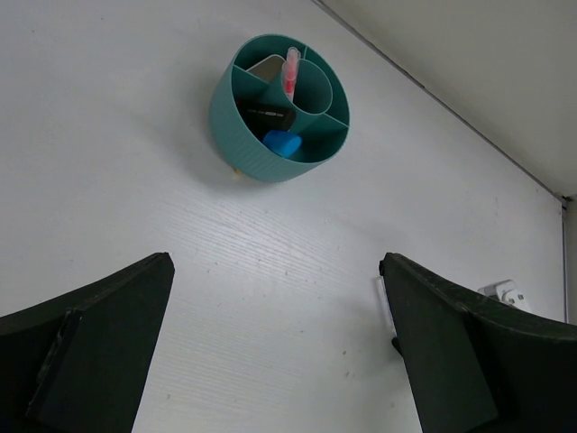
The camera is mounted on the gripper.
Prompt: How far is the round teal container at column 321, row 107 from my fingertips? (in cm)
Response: 26.7 centimeters

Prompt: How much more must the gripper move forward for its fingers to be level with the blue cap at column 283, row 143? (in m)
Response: 0.185 meters

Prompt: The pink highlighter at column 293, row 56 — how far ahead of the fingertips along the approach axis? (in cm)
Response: 24.3 centimeters

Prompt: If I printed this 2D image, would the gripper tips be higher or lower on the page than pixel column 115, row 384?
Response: higher

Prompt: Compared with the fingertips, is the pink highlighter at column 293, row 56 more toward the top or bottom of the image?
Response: top

